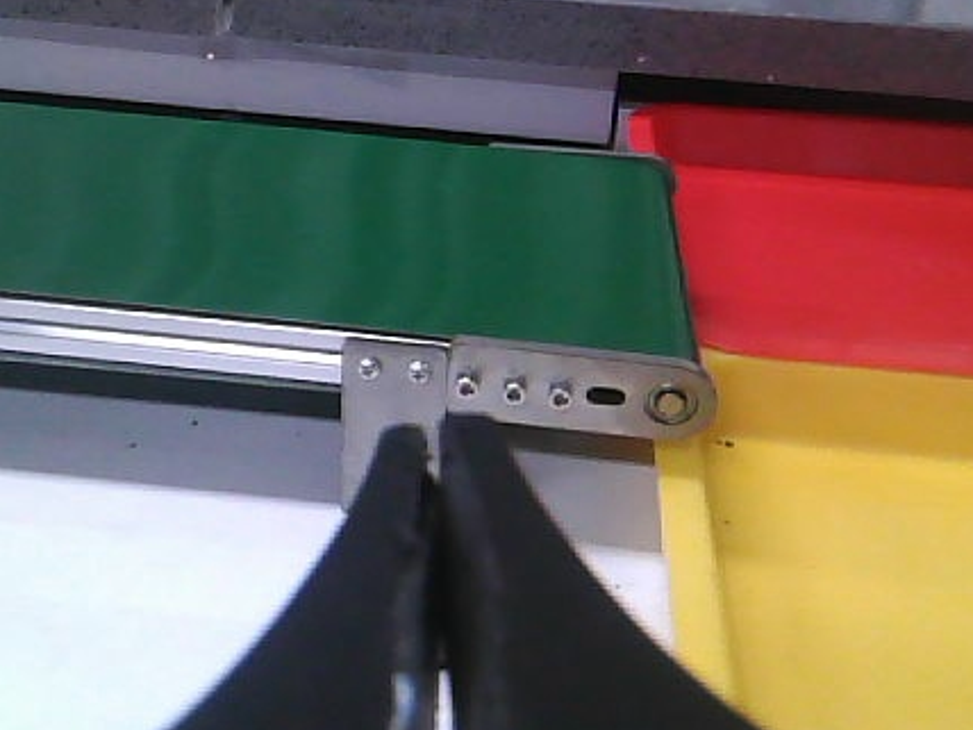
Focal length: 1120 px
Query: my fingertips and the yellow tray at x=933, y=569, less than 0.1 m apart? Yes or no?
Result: no
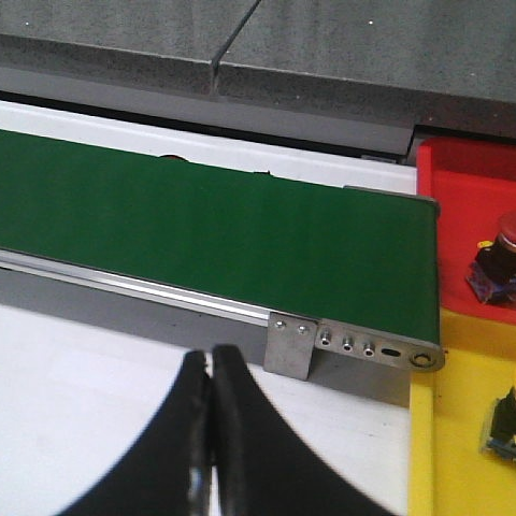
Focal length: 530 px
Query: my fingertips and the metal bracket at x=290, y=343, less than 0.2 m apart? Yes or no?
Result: no
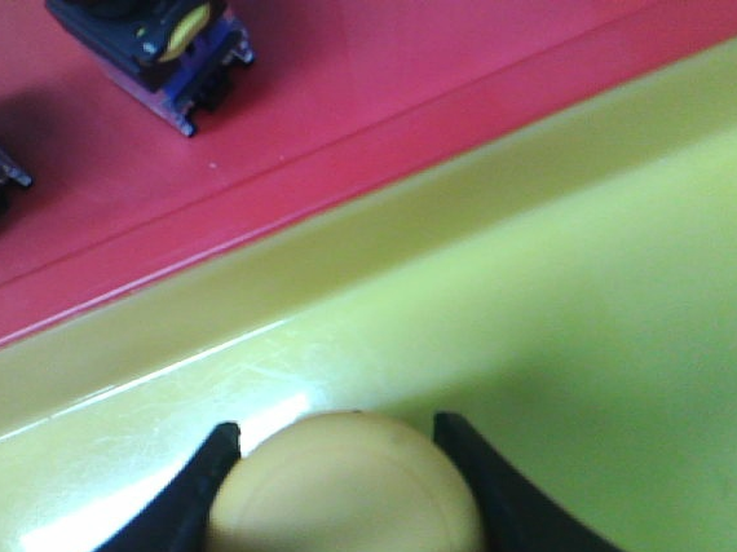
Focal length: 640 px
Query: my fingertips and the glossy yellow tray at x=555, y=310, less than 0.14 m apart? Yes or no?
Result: yes
